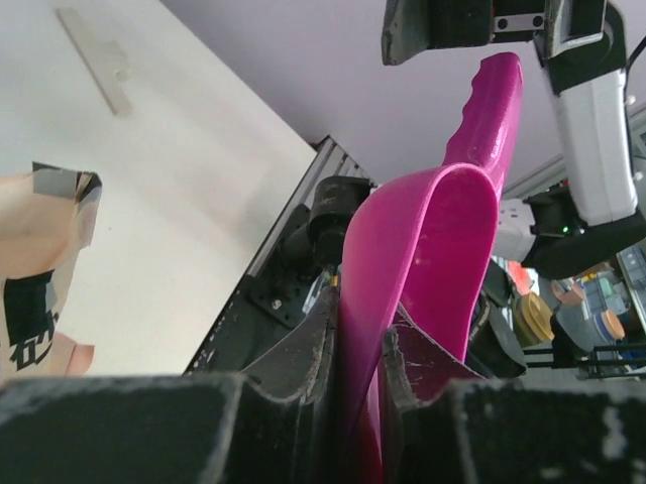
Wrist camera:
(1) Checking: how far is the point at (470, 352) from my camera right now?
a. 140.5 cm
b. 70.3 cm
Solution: b.
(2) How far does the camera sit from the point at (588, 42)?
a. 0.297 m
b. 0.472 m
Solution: a.
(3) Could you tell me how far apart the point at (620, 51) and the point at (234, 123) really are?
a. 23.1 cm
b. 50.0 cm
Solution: b.
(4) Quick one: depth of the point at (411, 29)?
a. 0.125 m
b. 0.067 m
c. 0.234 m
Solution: c.
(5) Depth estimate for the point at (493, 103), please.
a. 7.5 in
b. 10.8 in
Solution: a.
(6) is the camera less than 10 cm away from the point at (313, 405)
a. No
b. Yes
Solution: b.
